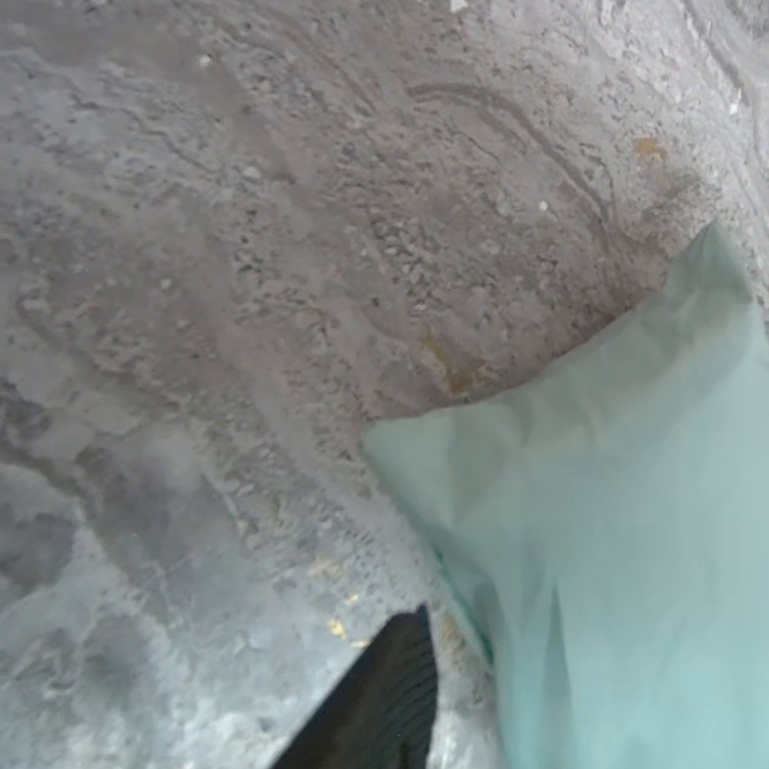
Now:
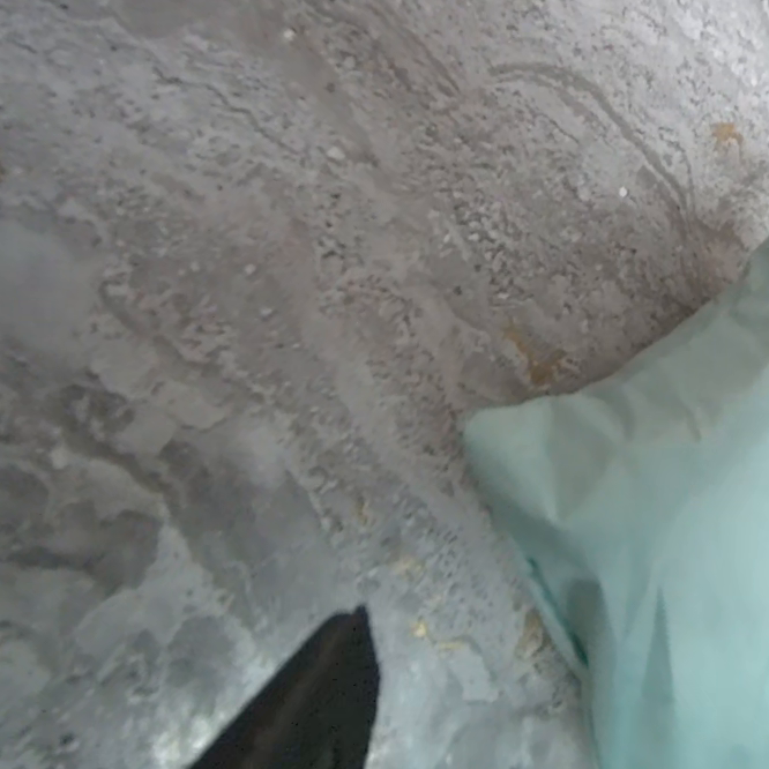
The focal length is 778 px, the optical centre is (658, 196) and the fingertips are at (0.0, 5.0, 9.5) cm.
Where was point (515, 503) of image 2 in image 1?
[414, 507]
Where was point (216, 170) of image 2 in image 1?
[132, 189]
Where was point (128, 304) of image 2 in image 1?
[45, 317]
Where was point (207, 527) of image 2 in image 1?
[122, 529]
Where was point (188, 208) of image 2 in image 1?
[104, 226]
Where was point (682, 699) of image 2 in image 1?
[579, 693]
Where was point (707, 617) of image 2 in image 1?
[602, 614]
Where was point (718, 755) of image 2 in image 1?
[617, 748]
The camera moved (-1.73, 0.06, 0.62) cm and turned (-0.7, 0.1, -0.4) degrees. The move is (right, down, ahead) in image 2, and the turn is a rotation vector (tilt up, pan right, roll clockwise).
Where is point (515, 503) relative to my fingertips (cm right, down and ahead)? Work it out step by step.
Same point in image 1: (414, 507)
Lens distortion: small
With the camera's turn undone = (414, 507) rotated by (0.7, -0.1, 0.4) degrees = (412, 494)
Disparity in x = 412 − 515 = -103 px
Pixels from centre = 412 − 658 = -246 px
Depth = (focal length × move right − pixels from centre × move ahead) / disparity = (778 × (-1.73) − (-246) × 0.62) / (-103) = (-1345.94 − (-152.52)) / (-103) = -1193.42 / (-103) = 11.6 cm
Right of the camera ≈ -2.1 cm
Down from the camera ≈ 4.3 cm
From the fingertips = (right, down, depth) − fingertips = (-2.1, 4.3, 11.6) − (0.0, 5.0, 9.5) = (-2.1, -0.7, 2.1) cm
Between the fingers? no
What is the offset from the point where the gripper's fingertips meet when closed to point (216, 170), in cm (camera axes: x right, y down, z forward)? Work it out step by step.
Same point in image 1: (132, 189)
Lens distortion: small
With the camera's turn undone = (132, 189) rotated by (0.7, -0.1, 0.4) degrees = (130, 176)
Disparity in x = 130 − 216 = -86 px
Pixels from centre = 130 − 658 = -528 px
Depth = (focal length × move right − pixels from centre × move ahead) / disparity = (778 × (-1.73) − (-528) × 0.62) / (-86) = (-1345.94 − (-327.36)) / (-86) = -1018.58 / (-86) = 11.8 cm
Right of the camera = (x − centre x) × depth / focal length = (216 − 658) × 11.8 / 778 = -6.7 cm
Down from the camera = (y − centre y) × depth / focal length = (170 − 196) × 11.8 / 778 = -0.4 cm
From the fingertips = (right, down, depth) − fingertips = (-6.7, -0.4, 11.8) − (0.0, 5.0, 9.5) = (-6.7, -5.4, 2.3) cm
Between the fingers? no
